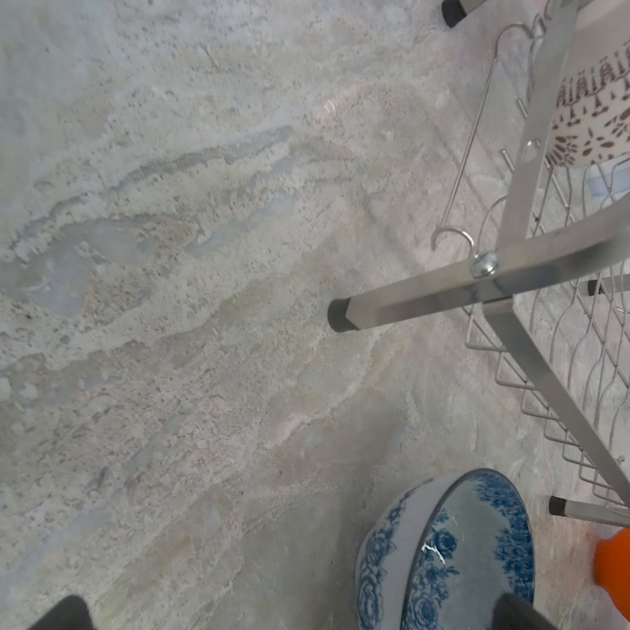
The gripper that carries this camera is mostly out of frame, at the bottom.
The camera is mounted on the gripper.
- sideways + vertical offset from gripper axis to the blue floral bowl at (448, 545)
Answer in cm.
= 8.7 to the right, 9.6 down
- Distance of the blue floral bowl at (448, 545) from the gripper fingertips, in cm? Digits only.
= 16.7
